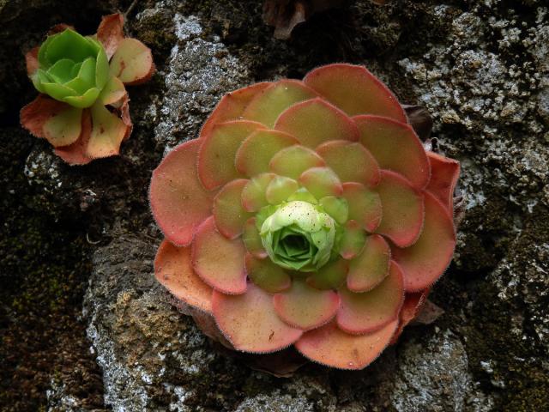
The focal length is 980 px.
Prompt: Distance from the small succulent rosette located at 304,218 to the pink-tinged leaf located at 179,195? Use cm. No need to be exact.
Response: approx 7 cm

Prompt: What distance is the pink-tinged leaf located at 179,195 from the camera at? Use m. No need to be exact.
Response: Maybe 0.48 m.

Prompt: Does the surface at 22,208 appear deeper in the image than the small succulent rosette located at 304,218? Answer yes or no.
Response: yes

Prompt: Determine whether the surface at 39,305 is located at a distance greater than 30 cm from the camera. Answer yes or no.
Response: yes

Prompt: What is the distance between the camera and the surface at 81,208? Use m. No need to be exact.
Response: Close to 0.52 m.

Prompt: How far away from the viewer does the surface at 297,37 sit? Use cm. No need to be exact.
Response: Around 52 cm.

